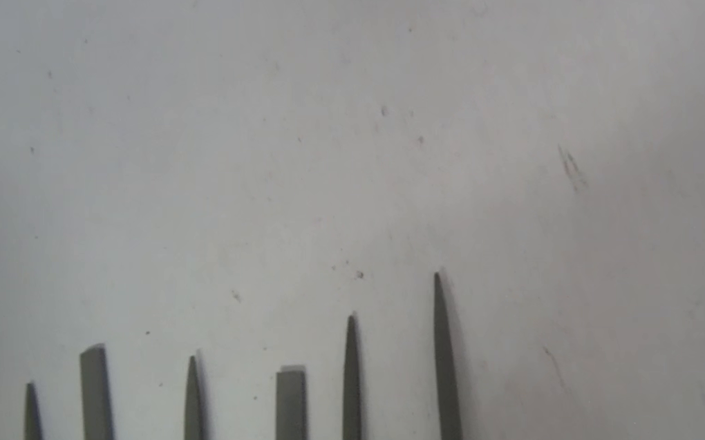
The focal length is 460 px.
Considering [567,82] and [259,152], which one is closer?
[567,82]

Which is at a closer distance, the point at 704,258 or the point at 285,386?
the point at 704,258

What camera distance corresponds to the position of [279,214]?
0.414 feet

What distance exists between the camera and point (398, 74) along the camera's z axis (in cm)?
12.3

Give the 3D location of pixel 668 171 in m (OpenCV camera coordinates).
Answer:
(0.067, -0.010, 0.092)

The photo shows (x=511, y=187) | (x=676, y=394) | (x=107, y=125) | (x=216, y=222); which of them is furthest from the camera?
(x=107, y=125)

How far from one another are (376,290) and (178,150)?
0.238 ft

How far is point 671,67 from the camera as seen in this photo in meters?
0.097

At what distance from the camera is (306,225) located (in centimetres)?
12.2

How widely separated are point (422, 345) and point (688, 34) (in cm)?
8.6

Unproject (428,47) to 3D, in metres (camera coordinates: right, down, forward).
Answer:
(0.020, -0.039, 0.121)

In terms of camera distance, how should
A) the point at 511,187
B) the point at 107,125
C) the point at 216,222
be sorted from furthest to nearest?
the point at 107,125 > the point at 216,222 > the point at 511,187

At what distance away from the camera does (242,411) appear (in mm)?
116

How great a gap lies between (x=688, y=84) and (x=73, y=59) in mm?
176

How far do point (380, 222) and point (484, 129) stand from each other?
32 mm

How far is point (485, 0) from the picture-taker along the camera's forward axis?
118 mm

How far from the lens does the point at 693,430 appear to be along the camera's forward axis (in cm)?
7.7

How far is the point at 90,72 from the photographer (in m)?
0.166

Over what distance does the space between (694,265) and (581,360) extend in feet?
0.095

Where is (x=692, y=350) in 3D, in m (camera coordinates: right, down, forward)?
(0.068, 0.024, 0.081)

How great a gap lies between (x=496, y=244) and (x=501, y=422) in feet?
0.120

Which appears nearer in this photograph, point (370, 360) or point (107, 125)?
point (370, 360)

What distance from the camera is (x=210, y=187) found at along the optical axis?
0.451 ft
